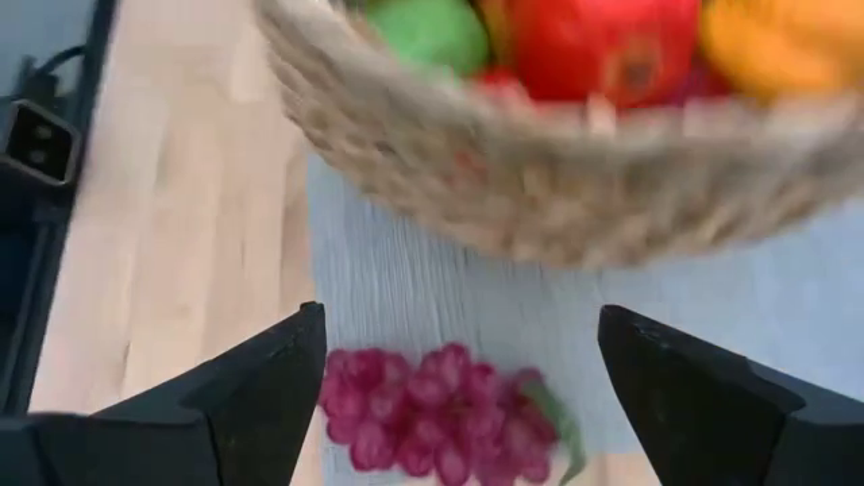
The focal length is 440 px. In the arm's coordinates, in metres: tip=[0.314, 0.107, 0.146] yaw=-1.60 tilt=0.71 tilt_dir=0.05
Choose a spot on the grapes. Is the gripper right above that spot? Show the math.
Grapes: pixel (438, 402)
Where the gripper would land: (464, 362)
Gap right in the picture ≈ -0.013 m
Gap up in the picture ≈ -0.019 m
Picture right, in the arm's axes = (cos(yaw), sin(yaw)) = (cos(-1.60), sin(-1.60)) = (-0.029, -1.000)
Picture up, in the arm's axes = (-sin(yaw), cos(yaw)) = (1.000, -0.029)
Move = gap right · picture right + gap up · picture up = -0.013 · (-0.029, -1.000) + (-0.019) · (1.000, -0.029) = (-0.019, 0.014) m
Target = tip + move = (0.314, 0.107) + (-0.019, 0.014) = (0.295, 0.121) m
Length of the move = √((-0.019)² + 0.014²) = 0.024 m
Lined up (within 0.02 m)? 0.024 ≥ 0.02, so no
